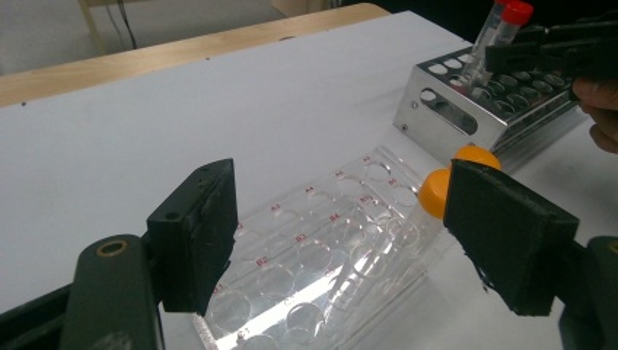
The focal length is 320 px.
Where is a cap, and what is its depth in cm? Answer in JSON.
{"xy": [435, 188], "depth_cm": 13.3}
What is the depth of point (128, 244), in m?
0.067
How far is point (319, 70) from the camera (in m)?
0.419
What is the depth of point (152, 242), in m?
0.068
